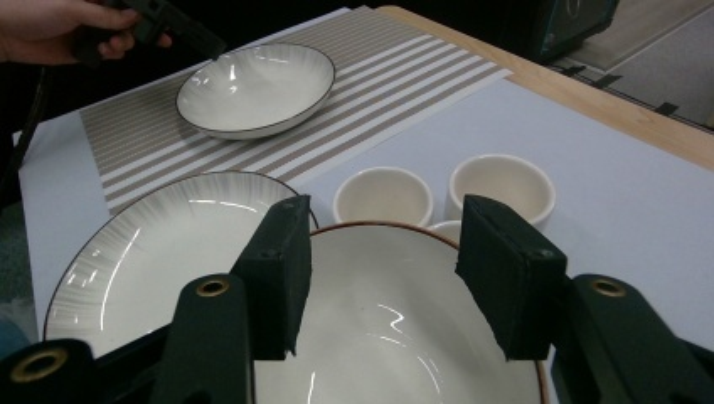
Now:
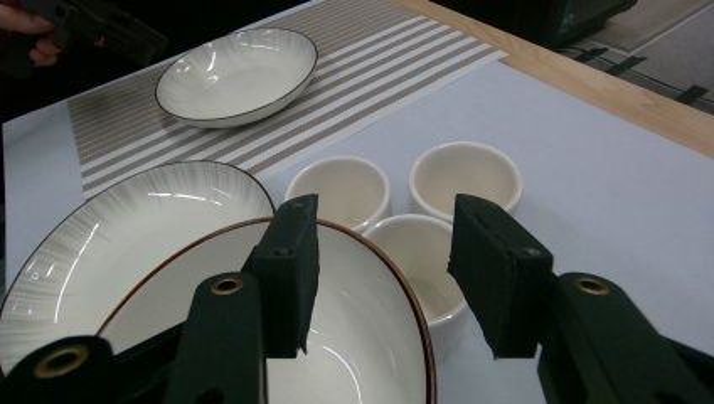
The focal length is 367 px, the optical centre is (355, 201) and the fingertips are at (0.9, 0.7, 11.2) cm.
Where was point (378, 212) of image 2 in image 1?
[425, 220]
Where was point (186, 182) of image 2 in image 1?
[218, 191]
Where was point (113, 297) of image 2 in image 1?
[154, 305]
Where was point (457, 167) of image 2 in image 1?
[491, 178]
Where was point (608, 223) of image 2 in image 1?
[626, 231]
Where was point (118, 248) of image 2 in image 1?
[154, 257]
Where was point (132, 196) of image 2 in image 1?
[164, 205]
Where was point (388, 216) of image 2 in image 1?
[434, 223]
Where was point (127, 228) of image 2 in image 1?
[161, 237]
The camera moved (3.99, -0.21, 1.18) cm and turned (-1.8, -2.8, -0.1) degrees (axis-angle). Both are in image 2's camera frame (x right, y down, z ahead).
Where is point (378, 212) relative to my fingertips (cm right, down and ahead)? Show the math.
In image 1: (425, 220)
Lens distortion: small
Without the rotation = (425, 220) rotated by (1.8, 2.8, 0.1) degrees = (444, 209)
Parallax in x = 444 - 378 = 66 px
Pixels from centre = 444 - 355 = 89 px
Depth = (focal length * move right - pixels from centre * move ahead) / parallax = (367 * 3.99 - 89 * 1.18) / 66 = (1464.33 - 105.02) / 66 = 1359.31 / 66 = 20.6 cm
Right of the camera = (x - centre x) * depth / focal length = (378 - 355) * 20.6 / 367 = 1.3 cm
Down from the camera = (y - centre y) * depth / focal length = (212 - 201) * 20.6 / 367 = 0.6 cm
Offset = (right, down, depth) - fingertips = (1.3, 0.6, 20.6) - (0.9, 0.7, 11.2) = (0.4, -0.1, 9.4) cm
Is that point where the fingertips would close? no
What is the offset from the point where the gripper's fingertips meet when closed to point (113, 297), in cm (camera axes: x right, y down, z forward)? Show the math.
In image 1: (154, 305)
Lens distortion: small
Without the rotation = (154, 305) rotated by (1.8, 2.8, 0.1) degrees = (178, 290)
Parallax in x = 178 - 113 = 65 px
Pixels from centre = 178 - 355 = -177 px
Depth = (focal length * move right - pixels from centre * move ahead) / parallax = (367 * 3.99 - (-177) * 1.18) / 65 = (1464.33 - (-208.86)) / 65 = 1673.19 / 65 = 25.7 cm
Right of the camera ≈ -17.1 cm
Down from the camera ≈ 6.7 cm
Offset = (right, down, depth) - fingertips = (-17.1, 6.7, 25.7) - (0.9, 0.7, 11.2) = (-18.0, 6.0, 14.5) cm
Is that point where the fingertips would close? no
